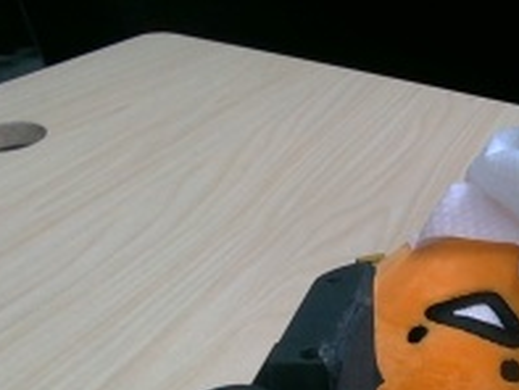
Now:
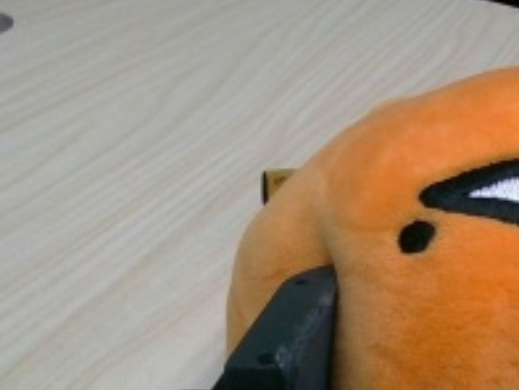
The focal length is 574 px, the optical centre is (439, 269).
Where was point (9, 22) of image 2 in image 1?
[43, 132]
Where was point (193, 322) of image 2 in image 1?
[204, 379]
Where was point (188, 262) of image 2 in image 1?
[198, 331]
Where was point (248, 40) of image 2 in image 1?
[243, 138]
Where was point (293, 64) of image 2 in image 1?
[281, 158]
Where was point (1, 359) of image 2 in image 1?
out of view
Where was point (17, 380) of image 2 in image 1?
out of view
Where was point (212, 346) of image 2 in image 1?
out of view
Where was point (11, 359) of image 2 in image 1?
out of view
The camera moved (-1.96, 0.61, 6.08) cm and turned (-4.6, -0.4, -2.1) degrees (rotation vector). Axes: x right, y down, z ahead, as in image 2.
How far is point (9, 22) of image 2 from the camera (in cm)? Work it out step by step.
Match in image 1: (43, 132)
Lens distortion: too large to triangulate
Depth ≈ 34.5 cm
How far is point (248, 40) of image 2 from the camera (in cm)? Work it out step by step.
Match in image 1: (243, 138)
Lens distortion: small
With the camera's turn undone = (243, 138) rotated by (4.6, 0.4, 2.1) degrees = (249, 82)
Parallax in y = 82 − 40 = 42 px
Pixels from centre = 82 − 269 = -187 px
Depth = (focal length × move down − pixels from centre × move ahead) / parallax = (574 × 0.61 − (-187) × 6.08) / 42 = (350.14 − (-1136.96)) / 42 = 1487.1 / 42 = 35.4 cm
